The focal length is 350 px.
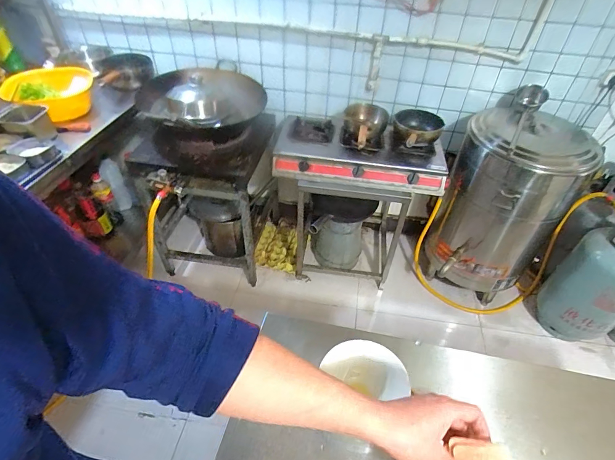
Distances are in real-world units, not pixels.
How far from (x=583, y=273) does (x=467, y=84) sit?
0.946m

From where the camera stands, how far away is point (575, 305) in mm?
1442

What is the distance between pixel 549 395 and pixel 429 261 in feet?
4.185

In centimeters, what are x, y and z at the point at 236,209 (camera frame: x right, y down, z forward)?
(-33.3, -9.7, 169.2)

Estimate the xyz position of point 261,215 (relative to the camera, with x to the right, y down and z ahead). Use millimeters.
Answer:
(-301, -96, 2377)

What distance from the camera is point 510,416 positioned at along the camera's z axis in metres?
0.593

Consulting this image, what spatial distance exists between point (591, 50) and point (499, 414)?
1.488 meters

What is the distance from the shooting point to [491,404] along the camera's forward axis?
1.982 feet

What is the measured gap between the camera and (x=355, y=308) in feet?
5.975

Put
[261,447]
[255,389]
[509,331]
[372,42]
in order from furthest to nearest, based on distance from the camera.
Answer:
1. [509,331]
2. [372,42]
3. [261,447]
4. [255,389]

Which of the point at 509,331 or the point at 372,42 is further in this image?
the point at 509,331

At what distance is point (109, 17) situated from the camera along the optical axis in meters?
1.613

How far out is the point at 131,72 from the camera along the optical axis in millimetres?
1436

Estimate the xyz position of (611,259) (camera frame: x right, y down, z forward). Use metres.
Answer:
(1.190, 0.116, 1.309)

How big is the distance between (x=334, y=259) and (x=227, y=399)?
1.512 meters

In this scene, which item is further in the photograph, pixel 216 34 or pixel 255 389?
pixel 216 34

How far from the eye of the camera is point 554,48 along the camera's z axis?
4.471ft

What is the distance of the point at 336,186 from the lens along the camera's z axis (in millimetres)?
1467

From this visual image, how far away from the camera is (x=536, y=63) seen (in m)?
1.418

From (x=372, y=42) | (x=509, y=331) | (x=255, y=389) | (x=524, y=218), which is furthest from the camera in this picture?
(x=509, y=331)

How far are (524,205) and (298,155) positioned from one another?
35.46 inches

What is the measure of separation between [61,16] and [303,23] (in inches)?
39.59

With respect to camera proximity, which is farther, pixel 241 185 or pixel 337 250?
pixel 337 250
